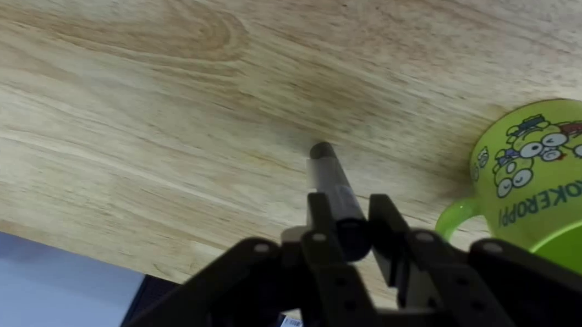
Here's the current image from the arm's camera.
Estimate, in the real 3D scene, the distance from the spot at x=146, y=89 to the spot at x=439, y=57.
18.4 centimetres.
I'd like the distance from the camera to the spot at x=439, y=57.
23.4 centimetres.
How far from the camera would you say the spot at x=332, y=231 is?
13.3 centimetres.
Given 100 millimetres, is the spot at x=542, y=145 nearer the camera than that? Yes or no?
No.
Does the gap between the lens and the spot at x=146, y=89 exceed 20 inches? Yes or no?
No.
